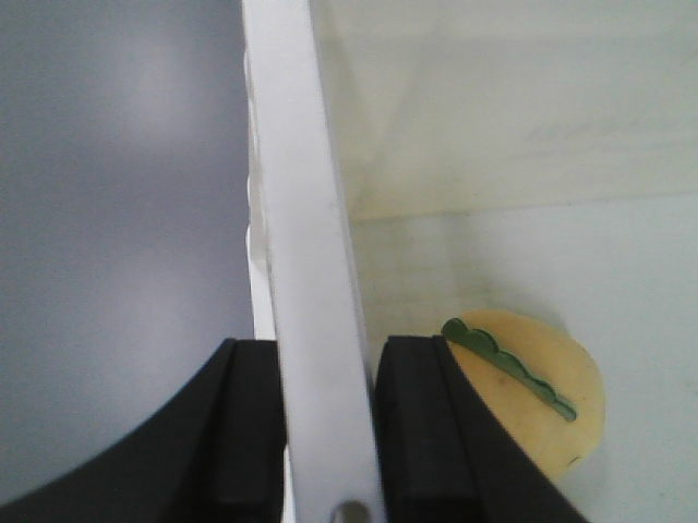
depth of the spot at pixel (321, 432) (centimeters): 8
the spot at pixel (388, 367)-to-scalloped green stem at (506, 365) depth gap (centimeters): 15
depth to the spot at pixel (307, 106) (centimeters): 10
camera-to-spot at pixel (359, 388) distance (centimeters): 8
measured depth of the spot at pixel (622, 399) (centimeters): 32
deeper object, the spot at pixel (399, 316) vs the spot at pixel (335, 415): spot at pixel (399, 316)
